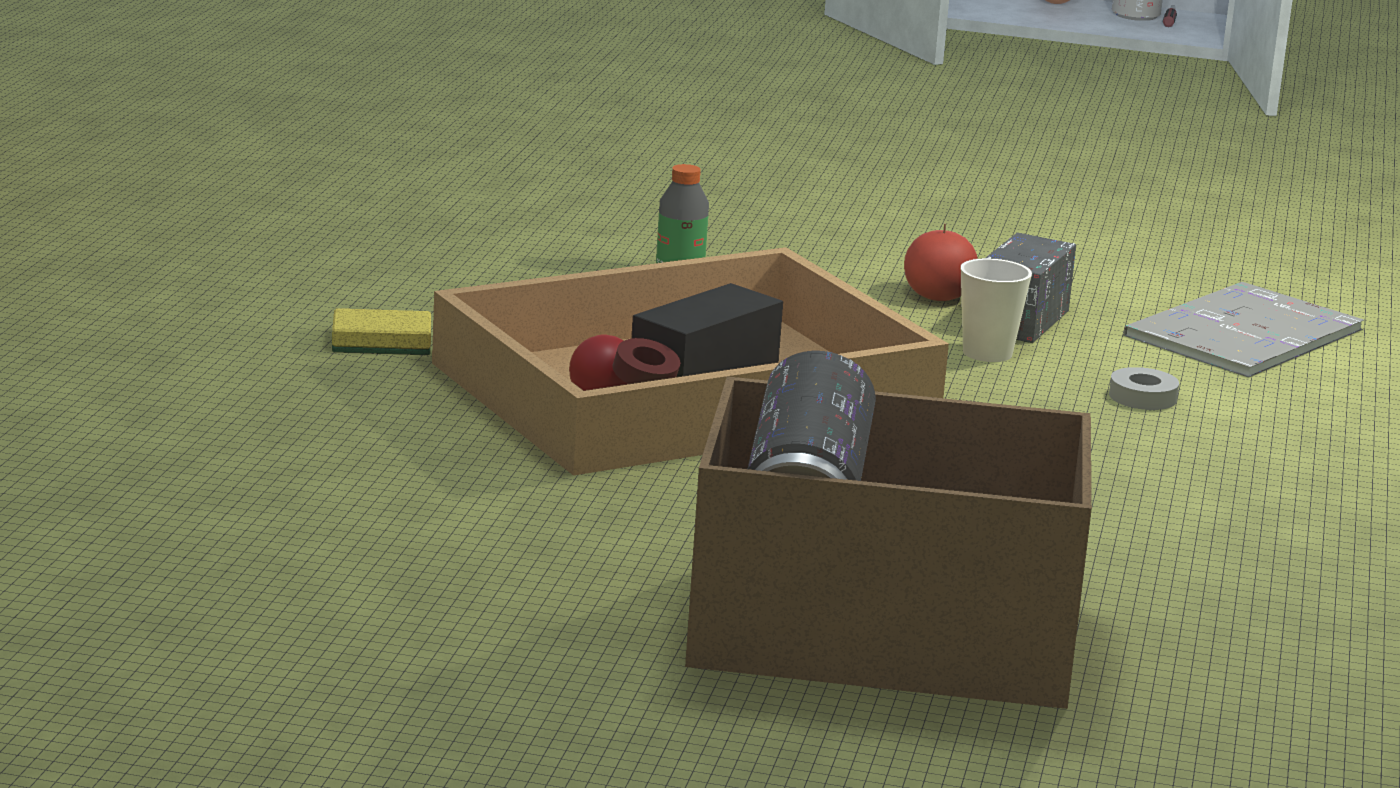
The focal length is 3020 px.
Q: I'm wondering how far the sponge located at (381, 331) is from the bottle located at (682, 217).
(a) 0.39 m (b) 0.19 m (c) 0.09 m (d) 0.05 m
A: (a)
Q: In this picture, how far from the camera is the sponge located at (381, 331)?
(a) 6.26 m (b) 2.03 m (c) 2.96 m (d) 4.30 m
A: (c)
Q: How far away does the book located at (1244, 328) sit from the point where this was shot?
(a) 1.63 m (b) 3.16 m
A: (b)
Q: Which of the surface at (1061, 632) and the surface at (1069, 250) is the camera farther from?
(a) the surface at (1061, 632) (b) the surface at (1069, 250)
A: (b)
